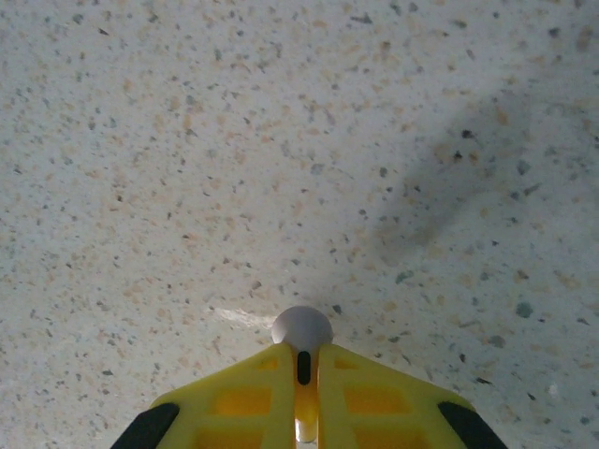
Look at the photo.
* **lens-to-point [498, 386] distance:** 0.091 m
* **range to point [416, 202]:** 0.092 m
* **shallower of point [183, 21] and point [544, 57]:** point [544, 57]
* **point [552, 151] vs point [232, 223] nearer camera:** point [552, 151]
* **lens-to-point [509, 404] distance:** 0.091 m
